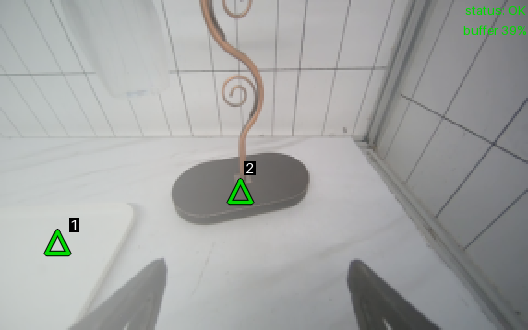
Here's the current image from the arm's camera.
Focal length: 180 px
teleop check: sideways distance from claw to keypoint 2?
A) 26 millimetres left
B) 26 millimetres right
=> A)
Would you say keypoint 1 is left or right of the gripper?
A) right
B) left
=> B)
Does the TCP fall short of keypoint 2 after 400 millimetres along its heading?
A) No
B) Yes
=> A)
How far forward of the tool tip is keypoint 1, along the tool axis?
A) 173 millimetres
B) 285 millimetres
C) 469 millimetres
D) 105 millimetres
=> D)
